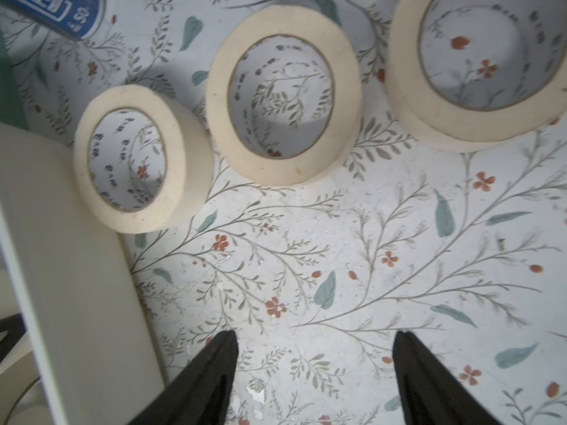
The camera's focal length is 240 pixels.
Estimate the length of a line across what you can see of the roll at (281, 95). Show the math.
Physical size ≈ 11.7 cm
Endpoints: (206, 95), (361, 95)
Size in pixels = 361 - 206 = 155 px
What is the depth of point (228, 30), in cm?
21.6
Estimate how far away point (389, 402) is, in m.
0.203
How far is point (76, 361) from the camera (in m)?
0.163
